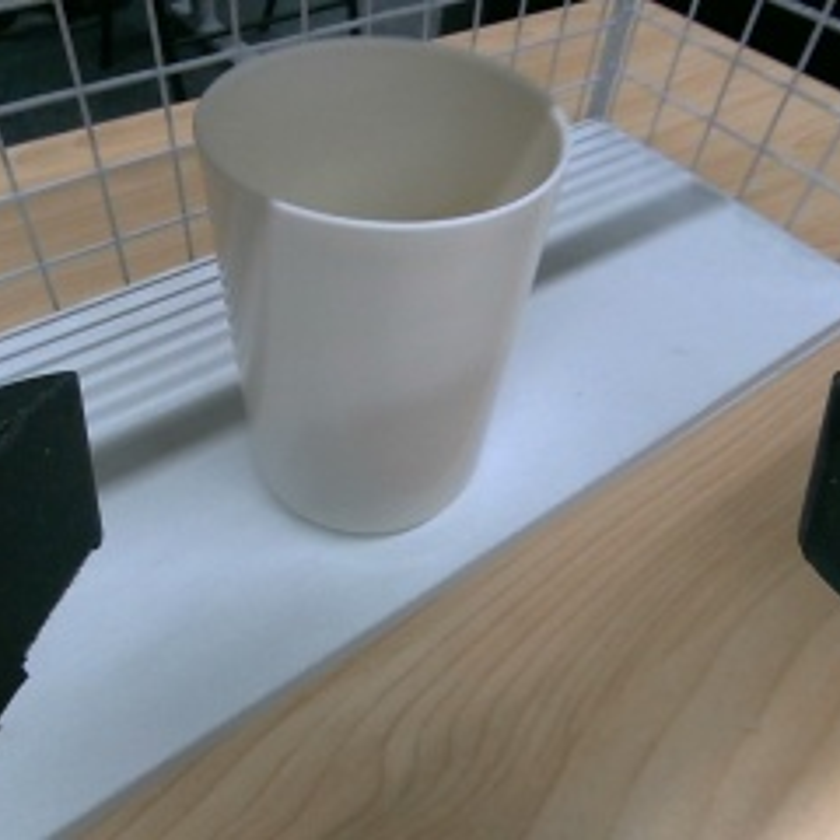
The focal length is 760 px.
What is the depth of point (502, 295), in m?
0.145
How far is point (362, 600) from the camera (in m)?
0.192
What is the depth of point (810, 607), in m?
0.218
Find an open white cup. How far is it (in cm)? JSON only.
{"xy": [383, 278], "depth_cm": 13.1}
